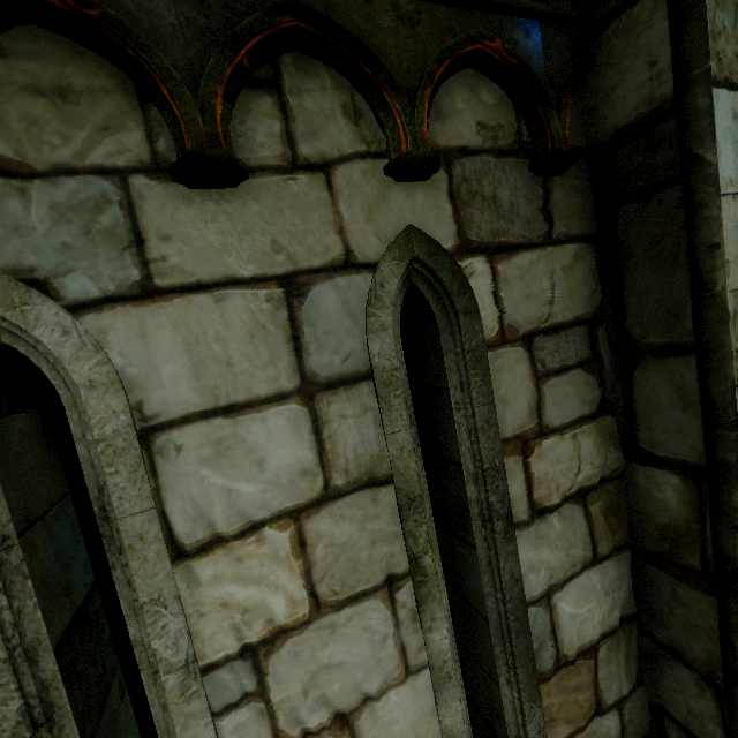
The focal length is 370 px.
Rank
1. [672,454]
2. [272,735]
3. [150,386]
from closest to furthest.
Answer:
[150,386], [272,735], [672,454]

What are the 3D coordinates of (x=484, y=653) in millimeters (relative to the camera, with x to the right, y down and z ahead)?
(417, 1022, 1327)

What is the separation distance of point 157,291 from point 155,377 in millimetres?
196

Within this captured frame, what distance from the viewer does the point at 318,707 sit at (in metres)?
0.99

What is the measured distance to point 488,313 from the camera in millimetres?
1165

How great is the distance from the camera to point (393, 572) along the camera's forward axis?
108 cm

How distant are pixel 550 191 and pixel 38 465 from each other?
169 centimetres

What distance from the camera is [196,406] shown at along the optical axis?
0.86 metres

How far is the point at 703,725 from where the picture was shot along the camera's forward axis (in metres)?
1.33

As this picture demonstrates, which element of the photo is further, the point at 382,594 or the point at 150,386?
the point at 382,594

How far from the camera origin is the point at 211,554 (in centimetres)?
88

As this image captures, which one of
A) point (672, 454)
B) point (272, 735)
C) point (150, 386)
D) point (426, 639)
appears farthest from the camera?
point (672, 454)

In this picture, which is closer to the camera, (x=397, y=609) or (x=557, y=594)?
(x=397, y=609)

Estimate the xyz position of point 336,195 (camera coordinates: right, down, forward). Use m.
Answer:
(-0.09, -0.46, 0.97)

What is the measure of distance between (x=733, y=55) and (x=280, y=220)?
1484 mm

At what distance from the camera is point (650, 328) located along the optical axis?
1226mm

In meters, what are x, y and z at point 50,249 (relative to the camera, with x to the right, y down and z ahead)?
(-0.65, -0.24, 0.75)

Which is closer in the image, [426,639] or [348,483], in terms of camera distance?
[348,483]

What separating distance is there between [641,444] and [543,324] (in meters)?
0.57

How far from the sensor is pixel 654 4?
41.3 inches

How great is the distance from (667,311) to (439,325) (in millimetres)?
733

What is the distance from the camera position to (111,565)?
0.84 metres

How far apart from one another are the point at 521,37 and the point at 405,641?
1865 mm
